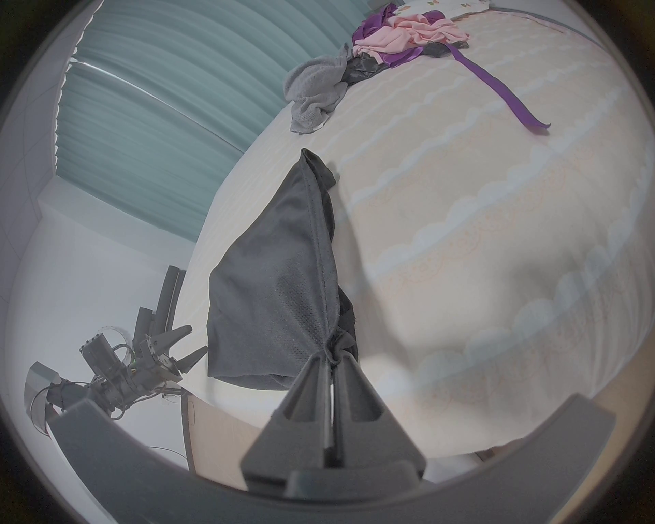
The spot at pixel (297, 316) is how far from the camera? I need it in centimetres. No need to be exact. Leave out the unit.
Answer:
14
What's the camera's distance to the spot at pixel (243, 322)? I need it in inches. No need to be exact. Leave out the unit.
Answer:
8
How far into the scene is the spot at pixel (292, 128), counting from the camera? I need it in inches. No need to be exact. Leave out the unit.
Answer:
13
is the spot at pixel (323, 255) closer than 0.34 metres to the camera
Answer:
yes
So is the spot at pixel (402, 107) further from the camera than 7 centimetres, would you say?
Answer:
yes
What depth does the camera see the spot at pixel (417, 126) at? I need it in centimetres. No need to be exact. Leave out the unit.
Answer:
15
